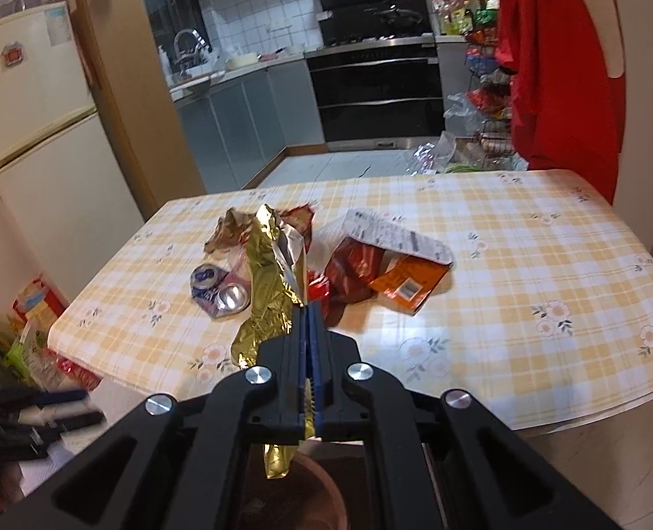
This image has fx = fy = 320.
**Question:** Who's closer to the camera, point 460,111 or the white printed wrapper near 392,235?
**Answer:** the white printed wrapper near 392,235

**Question:** distance from camera to the crumpled gold foil snack bag near 272,276?
**Answer:** 15.2 cm

**Question:** Is the yellow checked floral cloth near 533,266 at a shallower depth than point 352,384? Reply YES or NO.
**Answer:** NO

**Question:** Depth reading at the orange snack wrapper near 410,286?
**Answer:** 43.1 cm

**Question:** How far away from the viewer does the crumpled brown wrapper near 232,230 sit?
**Answer:** 47.2 cm

**Question:** How far does point 356,67 lie from the point of view of this shot?
**Answer:** 178.3 cm

**Question:** Find the depth of the crushed blue drink can near 221,291.
**Answer:** 47.8 cm

